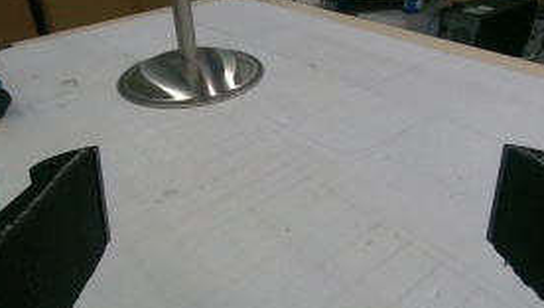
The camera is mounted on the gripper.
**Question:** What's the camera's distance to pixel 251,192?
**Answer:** about 271 millimetres

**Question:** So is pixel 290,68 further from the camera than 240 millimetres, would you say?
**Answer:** yes

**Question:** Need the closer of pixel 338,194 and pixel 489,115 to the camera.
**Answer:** pixel 338,194

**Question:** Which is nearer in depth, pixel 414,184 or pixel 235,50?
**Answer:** pixel 414,184

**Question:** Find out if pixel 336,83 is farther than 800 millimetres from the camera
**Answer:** no

